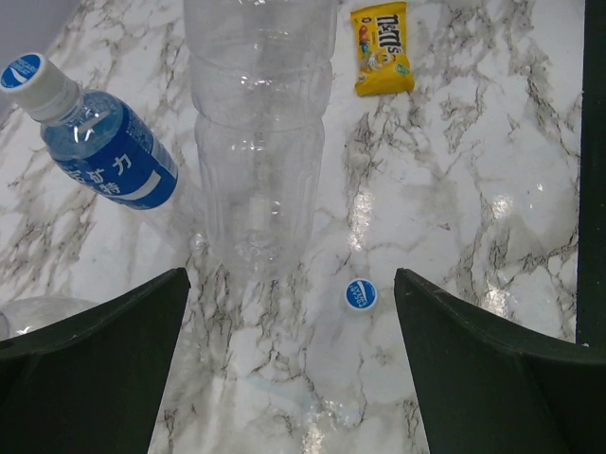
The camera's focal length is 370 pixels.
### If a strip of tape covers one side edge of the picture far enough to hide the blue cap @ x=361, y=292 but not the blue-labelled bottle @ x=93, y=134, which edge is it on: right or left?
Right

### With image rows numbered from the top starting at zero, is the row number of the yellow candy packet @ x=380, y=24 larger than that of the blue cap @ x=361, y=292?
No

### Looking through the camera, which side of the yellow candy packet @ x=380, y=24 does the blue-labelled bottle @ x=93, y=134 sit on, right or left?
Left

